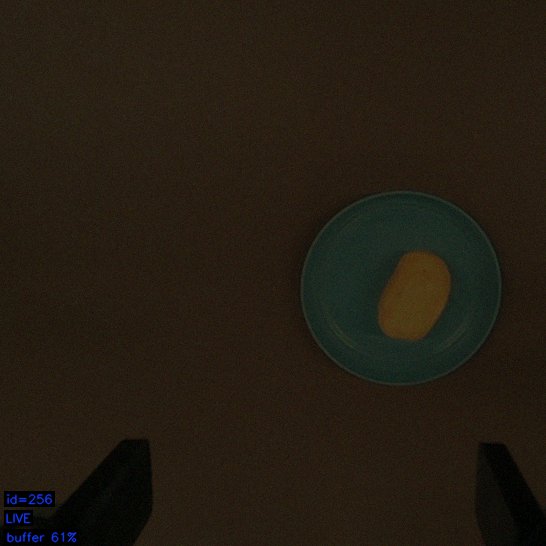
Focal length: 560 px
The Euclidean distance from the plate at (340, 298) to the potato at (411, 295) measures 8 cm.
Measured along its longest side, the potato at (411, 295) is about 9 cm.
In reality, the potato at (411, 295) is 6 cm wide.
